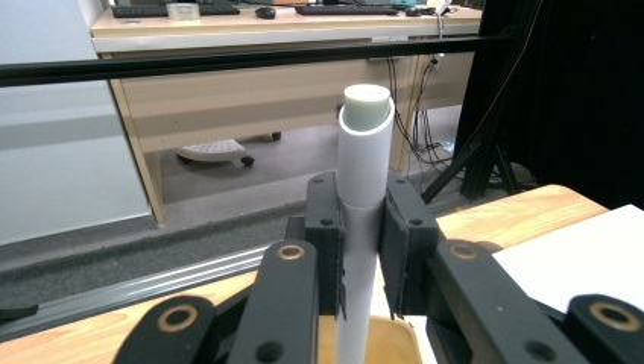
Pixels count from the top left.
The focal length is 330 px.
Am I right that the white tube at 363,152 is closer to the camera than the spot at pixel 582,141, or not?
yes
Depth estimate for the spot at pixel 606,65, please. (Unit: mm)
1147 mm
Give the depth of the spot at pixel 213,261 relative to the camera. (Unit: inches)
45.4 in
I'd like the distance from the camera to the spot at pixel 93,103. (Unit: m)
1.016 m
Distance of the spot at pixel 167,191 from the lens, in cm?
154.0 cm
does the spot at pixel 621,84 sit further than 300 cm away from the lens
no
